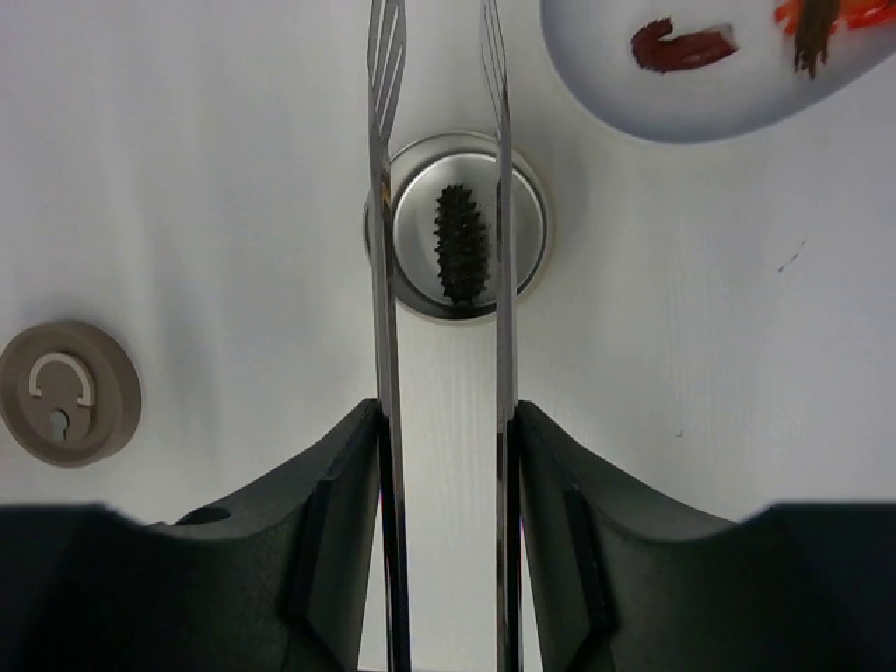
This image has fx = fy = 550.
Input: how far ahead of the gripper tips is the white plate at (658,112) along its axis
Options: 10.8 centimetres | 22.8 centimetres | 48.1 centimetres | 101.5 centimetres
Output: 22.8 centimetres
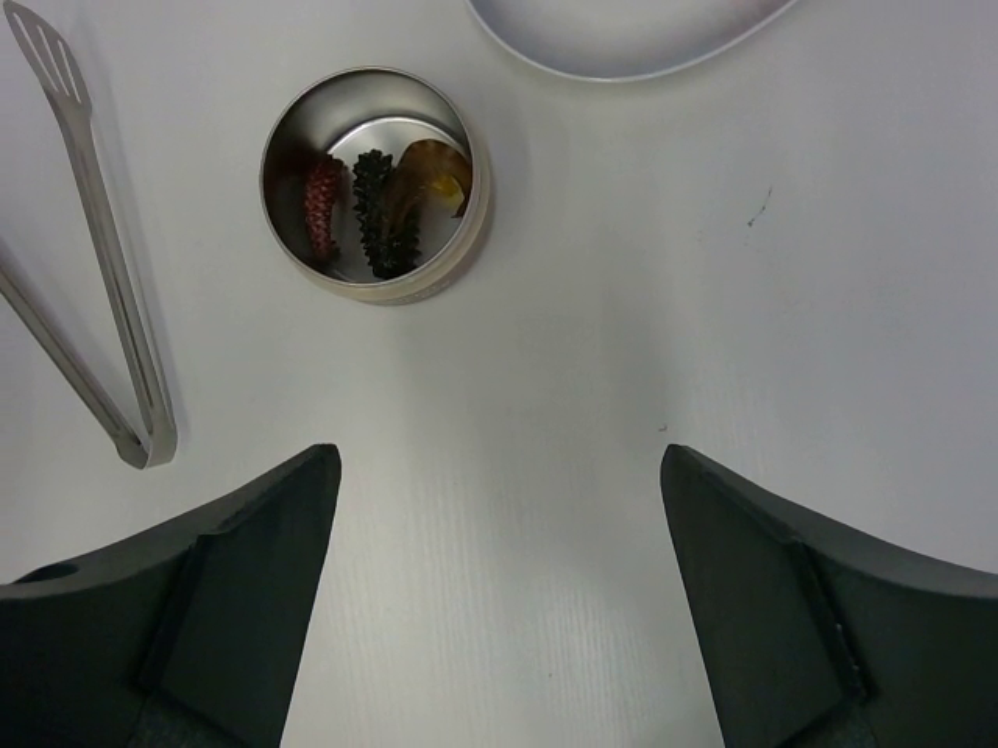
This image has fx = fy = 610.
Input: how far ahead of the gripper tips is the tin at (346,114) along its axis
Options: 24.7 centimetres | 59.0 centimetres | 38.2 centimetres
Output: 24.7 centimetres
